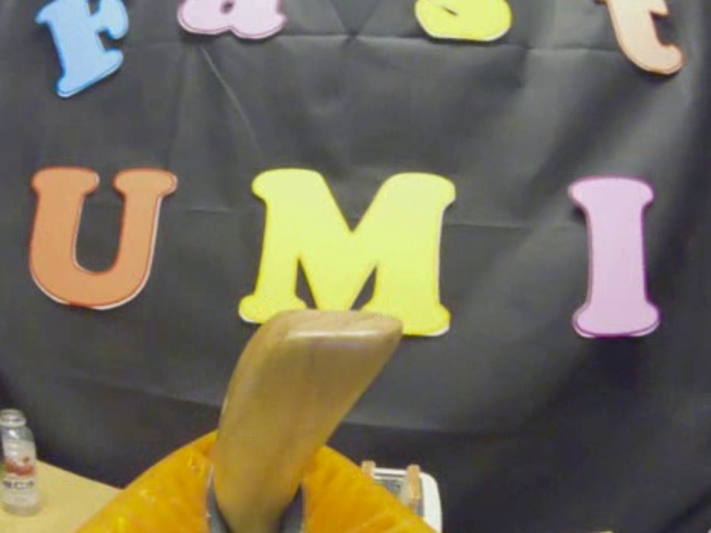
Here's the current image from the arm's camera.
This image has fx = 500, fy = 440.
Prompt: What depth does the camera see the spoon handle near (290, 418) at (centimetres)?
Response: 9.5 cm

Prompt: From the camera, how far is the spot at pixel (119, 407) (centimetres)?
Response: 77.7 cm

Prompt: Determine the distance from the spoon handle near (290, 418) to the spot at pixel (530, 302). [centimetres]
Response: 76.2 cm

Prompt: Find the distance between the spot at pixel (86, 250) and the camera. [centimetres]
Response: 80.6 cm

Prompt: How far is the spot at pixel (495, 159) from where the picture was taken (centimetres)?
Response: 83.9 cm

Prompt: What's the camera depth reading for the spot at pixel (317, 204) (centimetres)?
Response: 84.7 cm

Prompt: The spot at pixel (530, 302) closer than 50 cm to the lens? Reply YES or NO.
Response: NO

